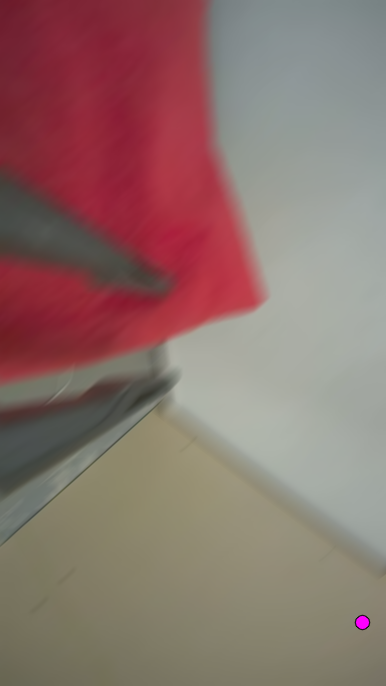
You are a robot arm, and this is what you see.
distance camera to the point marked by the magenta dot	41.1 cm
